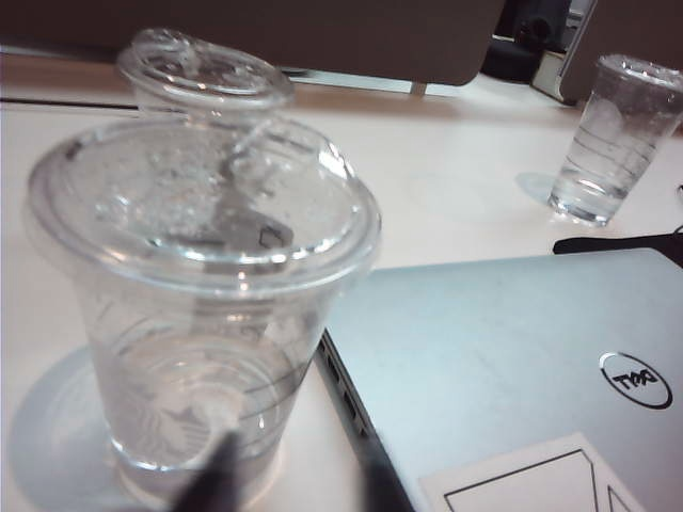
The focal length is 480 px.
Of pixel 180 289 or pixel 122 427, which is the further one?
pixel 122 427

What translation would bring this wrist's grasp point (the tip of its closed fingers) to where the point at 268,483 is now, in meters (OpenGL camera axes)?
(-0.025, -0.056, -0.106)

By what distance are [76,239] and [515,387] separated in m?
0.21

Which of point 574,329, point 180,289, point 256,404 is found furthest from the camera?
point 574,329

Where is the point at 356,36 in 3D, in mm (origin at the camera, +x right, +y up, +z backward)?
(9, 301, -664)

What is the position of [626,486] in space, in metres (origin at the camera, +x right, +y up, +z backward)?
(0.121, -0.101, -0.213)

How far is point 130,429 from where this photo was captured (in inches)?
6.01

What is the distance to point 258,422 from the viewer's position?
0.523ft

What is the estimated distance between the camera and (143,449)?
0.16m

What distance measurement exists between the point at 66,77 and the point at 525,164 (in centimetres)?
53.8

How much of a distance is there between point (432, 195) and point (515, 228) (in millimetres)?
85

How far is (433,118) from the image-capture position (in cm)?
69.7

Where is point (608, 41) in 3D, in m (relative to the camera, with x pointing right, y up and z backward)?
(0.463, 0.388, -0.873)

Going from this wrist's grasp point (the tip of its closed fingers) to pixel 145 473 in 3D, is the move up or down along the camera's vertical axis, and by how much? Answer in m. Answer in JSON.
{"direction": "down", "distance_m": 0.037}

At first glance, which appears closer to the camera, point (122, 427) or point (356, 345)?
point (122, 427)

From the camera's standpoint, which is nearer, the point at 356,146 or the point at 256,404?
the point at 256,404

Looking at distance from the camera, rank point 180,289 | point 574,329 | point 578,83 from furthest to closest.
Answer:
point 578,83 > point 574,329 > point 180,289

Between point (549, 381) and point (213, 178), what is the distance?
0.673 feet

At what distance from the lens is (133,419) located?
148 mm

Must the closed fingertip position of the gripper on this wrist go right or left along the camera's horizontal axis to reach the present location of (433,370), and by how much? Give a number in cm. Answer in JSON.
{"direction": "right", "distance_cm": 5.1}

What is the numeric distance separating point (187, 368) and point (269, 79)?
0.688 ft

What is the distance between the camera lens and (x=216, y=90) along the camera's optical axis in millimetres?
259

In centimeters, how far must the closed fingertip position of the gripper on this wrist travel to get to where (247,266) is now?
4.5

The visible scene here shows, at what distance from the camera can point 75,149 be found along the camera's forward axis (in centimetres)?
13.0

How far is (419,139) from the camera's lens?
610mm

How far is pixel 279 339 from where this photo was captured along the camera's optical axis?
0.14 metres

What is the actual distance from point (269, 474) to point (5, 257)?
0.650 feet
